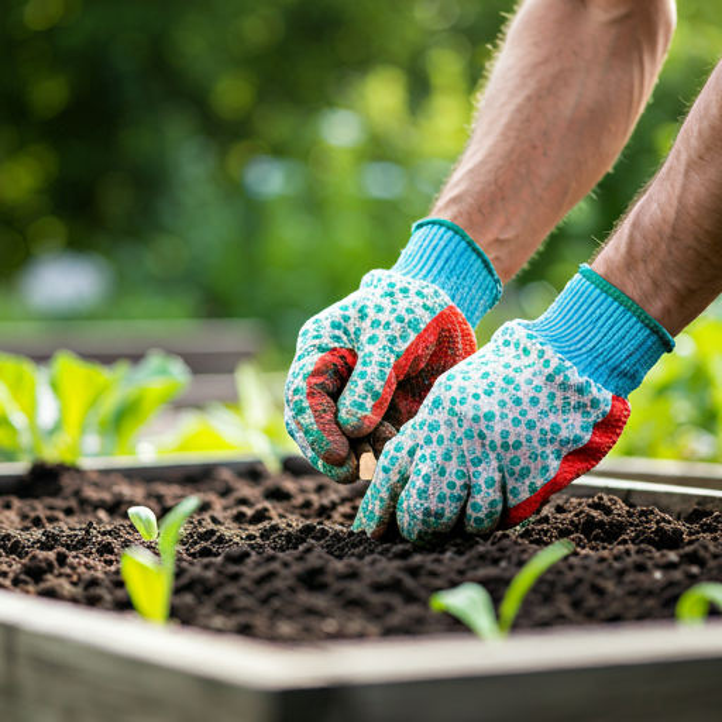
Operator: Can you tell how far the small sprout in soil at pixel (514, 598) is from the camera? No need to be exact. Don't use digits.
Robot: Six hundred forty-five millimetres
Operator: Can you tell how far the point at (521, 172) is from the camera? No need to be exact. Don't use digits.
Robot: Nine hundred sixty-eight millimetres
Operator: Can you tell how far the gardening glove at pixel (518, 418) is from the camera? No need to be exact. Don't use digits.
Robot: Eight hundred thirteen millimetres
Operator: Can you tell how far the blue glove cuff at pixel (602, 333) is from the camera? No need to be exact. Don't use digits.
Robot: Eight hundred twenty-seven millimetres
